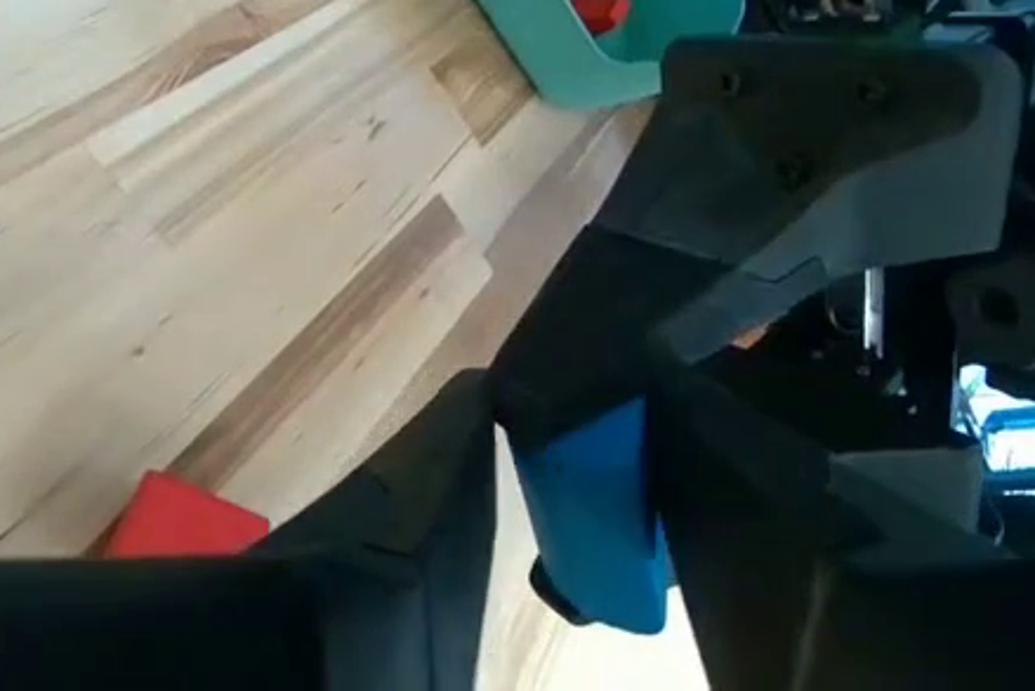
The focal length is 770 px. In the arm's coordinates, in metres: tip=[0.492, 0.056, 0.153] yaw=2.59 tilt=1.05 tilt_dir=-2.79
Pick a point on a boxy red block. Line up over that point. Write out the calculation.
Boxy red block: at (182, 522)
Where the gripper would land: (153, 480)
Offset right in the image ≈ 0.010 m
Offset up in the image ≈ -0.010 m
Image right, in the arm's axes = (cos(yaw), sin(yaw)) = (cos(2.59), sin(2.59)) = (-0.852, 0.524)
Image up, in the arm's axes = (-sin(yaw), cos(yaw)) = (-0.524, -0.852)
Move = offset right × image right + offset up × image up = 0.010 × (-0.852, 0.524) + (-0.010) × (-0.524, -0.852) = (-0.003, 0.014) m
Goal = tip + move = (0.492, 0.056) + (-0.003, 0.014) = (0.489, 0.070) m
Distance to move = √((-0.003)² + 0.014²) = 0.014 m
Lined up before moving (within 0.02 m)? 0.014 < 0.02, so yes
